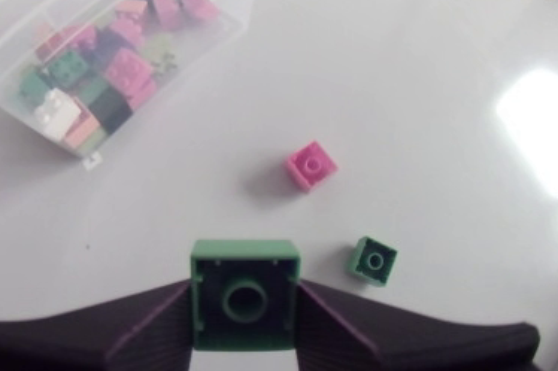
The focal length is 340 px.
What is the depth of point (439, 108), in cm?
31.7
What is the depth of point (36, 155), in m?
0.298
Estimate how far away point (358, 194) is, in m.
0.288
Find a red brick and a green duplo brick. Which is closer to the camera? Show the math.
Red brick: at (311, 164), depth ≈ 27.9 cm
Green duplo brick: at (246, 297), depth ≈ 9.9 cm
Compare the depths: 9.9 < 27.9
Closer: green duplo brick
